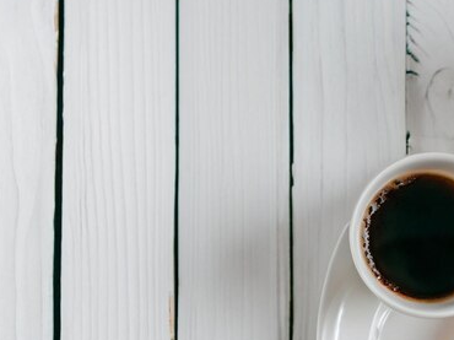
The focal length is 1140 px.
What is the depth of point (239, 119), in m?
0.615
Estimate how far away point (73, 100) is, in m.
0.616
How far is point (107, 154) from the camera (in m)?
0.615
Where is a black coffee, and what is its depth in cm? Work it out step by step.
Position in the image: (426, 236)
Edge pixels: (415, 174), (437, 298)
Size in the image = sqrt((437 - 415)^2 + (298 - 174)^2) = 126 px
True size ≈ 6.2 cm
Depth = focal length * true size / size in the image = 1140 * 6.2 / 126 = 56.1 cm
